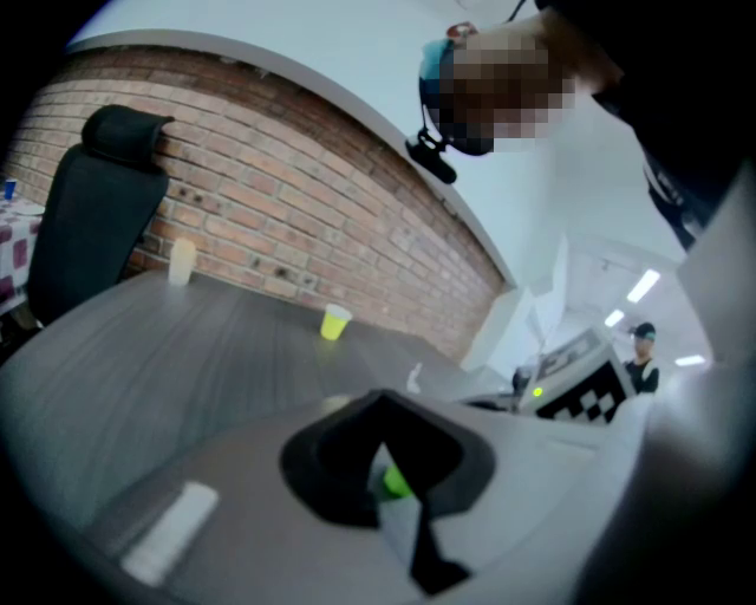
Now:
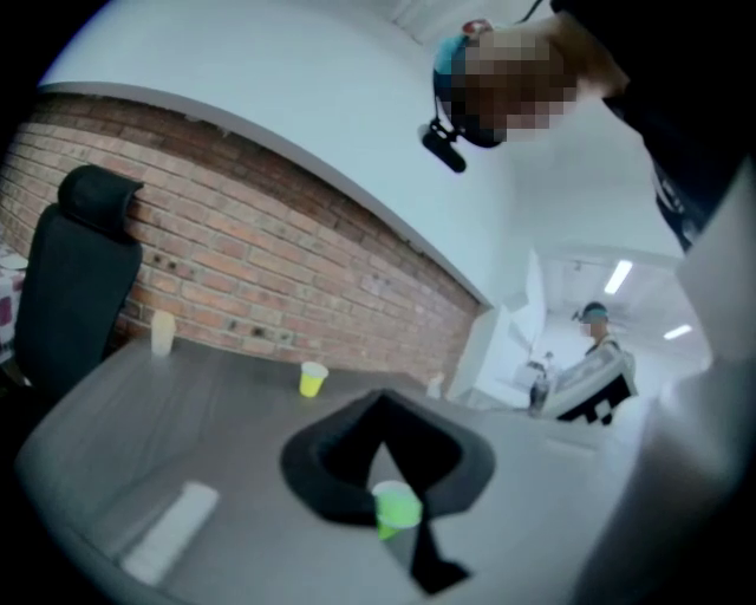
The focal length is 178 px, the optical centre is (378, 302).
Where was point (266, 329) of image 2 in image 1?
[290, 270]
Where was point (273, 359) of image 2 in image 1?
[294, 303]
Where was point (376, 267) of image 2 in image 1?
[407, 221]
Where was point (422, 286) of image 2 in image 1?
[451, 250]
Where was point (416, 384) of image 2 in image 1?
[431, 350]
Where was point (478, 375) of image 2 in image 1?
[492, 354]
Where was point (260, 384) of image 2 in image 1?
[280, 321]
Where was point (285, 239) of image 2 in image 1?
[318, 179]
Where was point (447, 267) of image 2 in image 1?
[478, 234]
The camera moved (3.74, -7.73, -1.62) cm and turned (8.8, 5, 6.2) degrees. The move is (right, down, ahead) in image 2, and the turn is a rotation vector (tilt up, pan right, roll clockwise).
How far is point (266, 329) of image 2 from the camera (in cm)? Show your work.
Match in image 1: (290, 270)
Lens distortion: too large to triangulate
Estimated depth ≈ 53.3 cm
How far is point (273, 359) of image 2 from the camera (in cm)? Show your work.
Match in image 1: (294, 303)
Lens distortion: too large to triangulate
Estimated depth ≈ 55.2 cm
